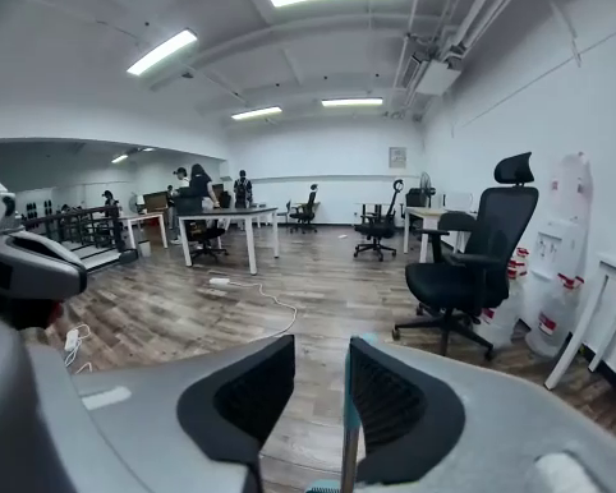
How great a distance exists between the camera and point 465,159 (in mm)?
2262

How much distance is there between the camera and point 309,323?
138.0 cm

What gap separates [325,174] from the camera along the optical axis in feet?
16.63

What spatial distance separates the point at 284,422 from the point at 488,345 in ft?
3.91

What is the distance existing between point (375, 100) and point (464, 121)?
5.568ft

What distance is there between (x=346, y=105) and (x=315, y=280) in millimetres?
4328

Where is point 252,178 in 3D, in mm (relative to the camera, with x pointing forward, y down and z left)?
(5642, -2084, 1710)

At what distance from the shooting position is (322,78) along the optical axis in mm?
3222

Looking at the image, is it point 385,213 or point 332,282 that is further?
point 385,213

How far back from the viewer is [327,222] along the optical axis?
17.869 feet

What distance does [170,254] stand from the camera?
315.5 cm

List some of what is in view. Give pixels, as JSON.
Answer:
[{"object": "teal handle", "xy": [353, 461]}]

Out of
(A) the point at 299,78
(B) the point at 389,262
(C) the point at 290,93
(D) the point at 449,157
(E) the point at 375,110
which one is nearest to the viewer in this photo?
(B) the point at 389,262

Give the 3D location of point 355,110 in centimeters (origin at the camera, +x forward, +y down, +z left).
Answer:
(419.3, -344.8, -116.6)

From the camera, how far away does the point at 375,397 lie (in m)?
0.06

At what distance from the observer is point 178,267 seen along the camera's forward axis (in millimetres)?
2540

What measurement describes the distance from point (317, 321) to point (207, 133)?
5.59 meters
